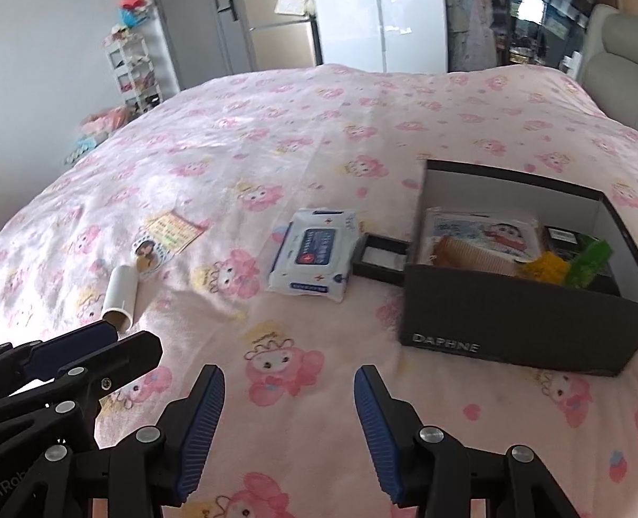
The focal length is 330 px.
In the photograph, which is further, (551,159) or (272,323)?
(551,159)

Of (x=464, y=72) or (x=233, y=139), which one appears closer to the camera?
(x=233, y=139)

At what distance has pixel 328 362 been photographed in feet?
1.016

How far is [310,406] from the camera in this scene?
27.3 centimetres

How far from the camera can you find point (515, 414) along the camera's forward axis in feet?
0.792

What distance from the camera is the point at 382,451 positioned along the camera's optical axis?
3.03 inches

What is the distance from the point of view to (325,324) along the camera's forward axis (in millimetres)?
344

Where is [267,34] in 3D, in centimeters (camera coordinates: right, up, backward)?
(-30.4, 154.3, -180.7)

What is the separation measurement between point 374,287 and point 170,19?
319.3 centimetres

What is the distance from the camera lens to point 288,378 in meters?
0.296

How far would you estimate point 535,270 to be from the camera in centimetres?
29.2

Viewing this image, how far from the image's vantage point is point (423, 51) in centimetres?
160.0

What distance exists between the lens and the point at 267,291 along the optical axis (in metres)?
0.385

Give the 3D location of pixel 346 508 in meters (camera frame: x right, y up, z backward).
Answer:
(0.027, -0.195, -0.200)

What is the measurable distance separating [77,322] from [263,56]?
2.214m

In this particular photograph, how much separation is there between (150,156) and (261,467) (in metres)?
0.805

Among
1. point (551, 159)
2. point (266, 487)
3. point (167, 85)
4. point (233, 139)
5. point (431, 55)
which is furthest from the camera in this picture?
point (167, 85)

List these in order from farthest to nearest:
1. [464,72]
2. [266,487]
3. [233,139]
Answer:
[464,72], [233,139], [266,487]

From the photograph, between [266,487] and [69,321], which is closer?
[266,487]

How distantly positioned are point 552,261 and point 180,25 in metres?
3.220

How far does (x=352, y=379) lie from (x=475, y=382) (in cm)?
12.6

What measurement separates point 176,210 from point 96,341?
0.431 m

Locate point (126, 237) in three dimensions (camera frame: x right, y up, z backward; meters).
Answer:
(-0.328, 0.043, -0.488)
